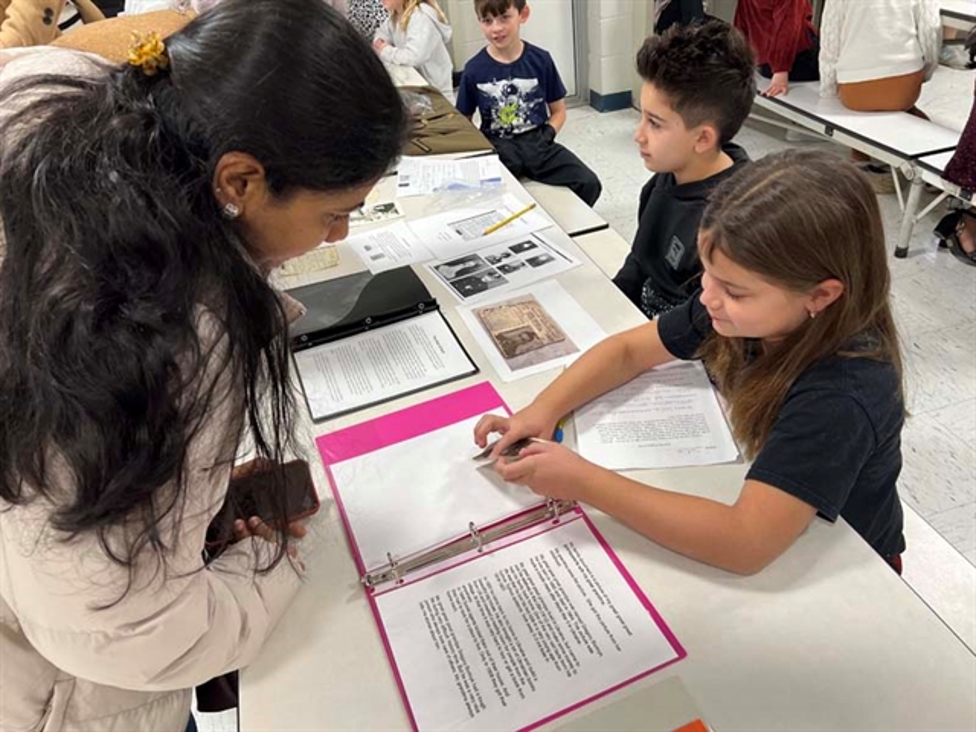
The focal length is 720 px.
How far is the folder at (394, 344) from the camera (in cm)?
118.6
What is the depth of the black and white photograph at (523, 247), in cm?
143.9
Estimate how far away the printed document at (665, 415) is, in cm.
97.4
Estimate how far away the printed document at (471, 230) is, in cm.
154.3
